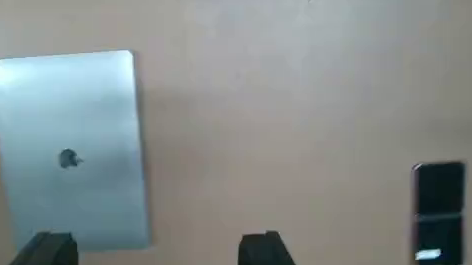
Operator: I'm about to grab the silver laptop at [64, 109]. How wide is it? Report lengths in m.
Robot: 0.212 m
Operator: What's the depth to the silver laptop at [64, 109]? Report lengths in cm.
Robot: 56.0 cm
